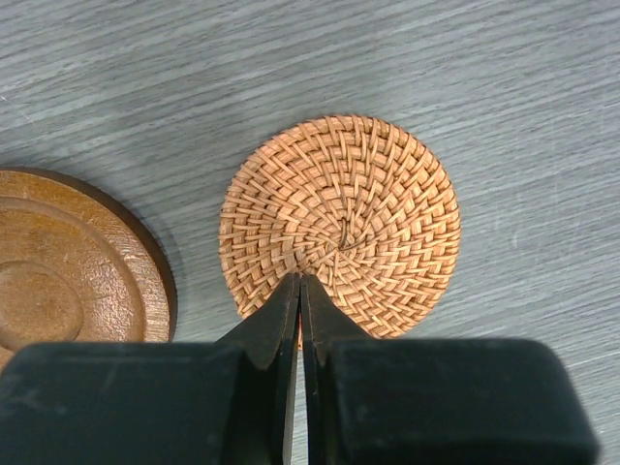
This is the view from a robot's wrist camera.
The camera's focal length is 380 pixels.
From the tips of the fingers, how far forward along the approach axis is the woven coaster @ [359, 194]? Around 2.0 centimeters to go.
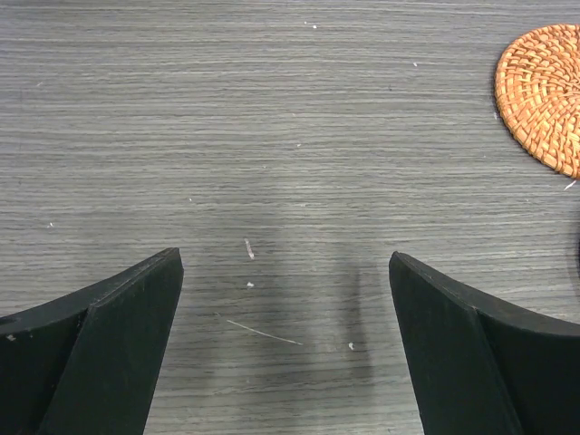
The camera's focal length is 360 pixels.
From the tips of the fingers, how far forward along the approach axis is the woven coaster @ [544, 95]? Around 10.3 centimeters to go.
